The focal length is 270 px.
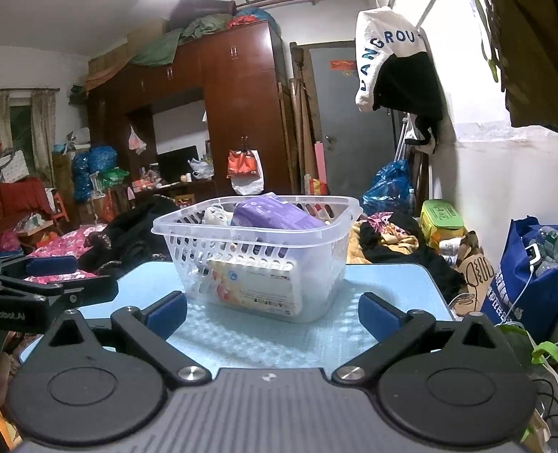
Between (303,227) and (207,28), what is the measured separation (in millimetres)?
2960

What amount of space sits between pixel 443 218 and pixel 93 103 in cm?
416.1

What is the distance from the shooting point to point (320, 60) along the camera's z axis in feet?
8.085

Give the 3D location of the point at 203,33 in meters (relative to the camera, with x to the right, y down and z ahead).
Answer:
(-0.806, -2.104, 2.294)

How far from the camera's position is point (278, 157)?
2568mm

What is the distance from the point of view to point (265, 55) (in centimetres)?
227.7

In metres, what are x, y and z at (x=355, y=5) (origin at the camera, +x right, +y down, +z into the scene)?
(0.934, -2.643, 2.327)

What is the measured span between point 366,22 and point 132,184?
3070mm

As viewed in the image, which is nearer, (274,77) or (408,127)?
(408,127)

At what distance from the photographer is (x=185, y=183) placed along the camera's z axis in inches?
115.10

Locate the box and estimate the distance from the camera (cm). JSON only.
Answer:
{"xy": [255, 287], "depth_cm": 33.7}

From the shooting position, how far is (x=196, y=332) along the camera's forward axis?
12.81 inches

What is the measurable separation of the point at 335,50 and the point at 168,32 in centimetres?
200.3

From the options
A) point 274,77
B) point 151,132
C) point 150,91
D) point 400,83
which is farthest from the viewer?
point 151,132

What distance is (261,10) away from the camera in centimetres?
234.6

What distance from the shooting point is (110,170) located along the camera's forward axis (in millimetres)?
2802

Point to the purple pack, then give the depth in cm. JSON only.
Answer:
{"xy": [277, 214], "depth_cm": 37.7}

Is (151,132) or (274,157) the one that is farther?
(151,132)

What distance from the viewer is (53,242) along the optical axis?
1738 mm
